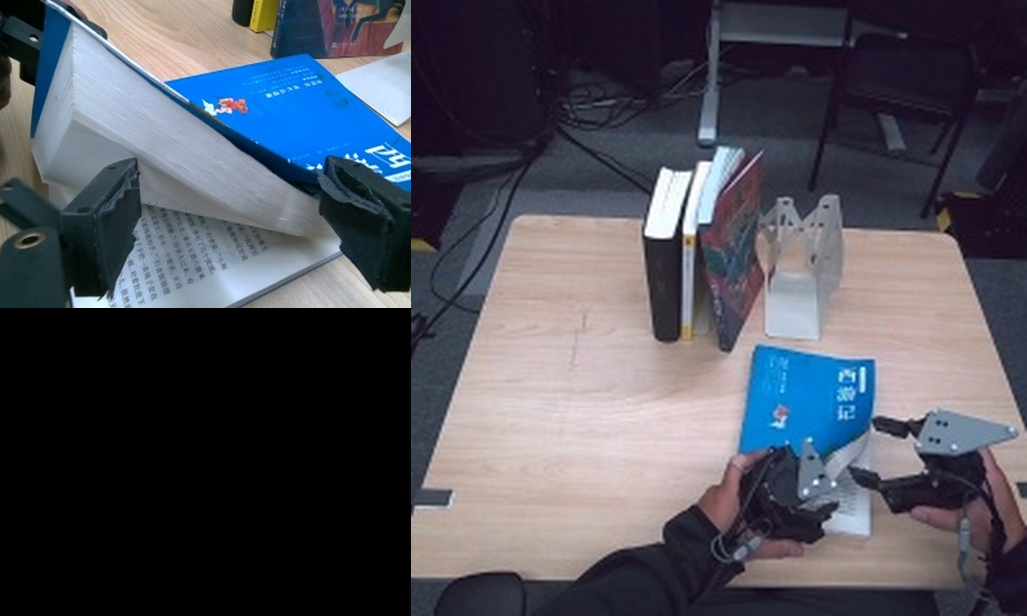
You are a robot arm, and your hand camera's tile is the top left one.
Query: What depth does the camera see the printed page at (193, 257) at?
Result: Somewhere near 161 mm.
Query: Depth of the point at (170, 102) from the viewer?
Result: About 123 mm from the camera.
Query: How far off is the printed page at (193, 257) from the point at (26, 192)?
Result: approx 92 mm
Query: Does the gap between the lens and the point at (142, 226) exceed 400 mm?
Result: No.
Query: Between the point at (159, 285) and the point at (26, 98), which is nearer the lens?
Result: Looks like the point at (159, 285).
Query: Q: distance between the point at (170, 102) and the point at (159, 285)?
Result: About 100 mm apart.
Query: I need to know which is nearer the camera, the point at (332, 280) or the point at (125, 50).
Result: Should be the point at (332, 280).
